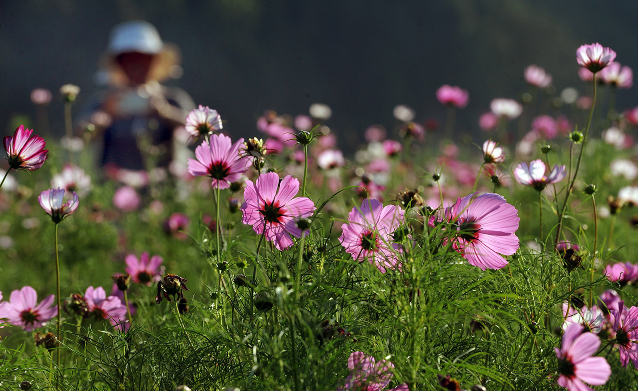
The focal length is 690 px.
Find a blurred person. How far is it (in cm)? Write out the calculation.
Position in the image: (138, 99)
Endpoints: (134, 168), (140, 20)
Span in pixels = sqrt((140 - 134)**2 + (168 - 20)**2) = 148 px
Real span ~ 62.1 cm
Depth = focal length * real span / span in pixels = 690 * 62.1 / 148 = 289.5 cm
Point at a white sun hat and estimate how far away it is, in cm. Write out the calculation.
Position in the image: (135, 38)
Endpoints: (110, 38), (161, 38)
Span in pixels = 161 - 110 = 51 px
Real span ~ 21.6 cm
Depth = focal length * real span / span in pixels = 690 * 21.6 / 51 = 292.2 cm
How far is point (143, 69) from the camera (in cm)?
302.1
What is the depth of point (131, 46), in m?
2.876
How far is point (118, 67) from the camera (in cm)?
300.7
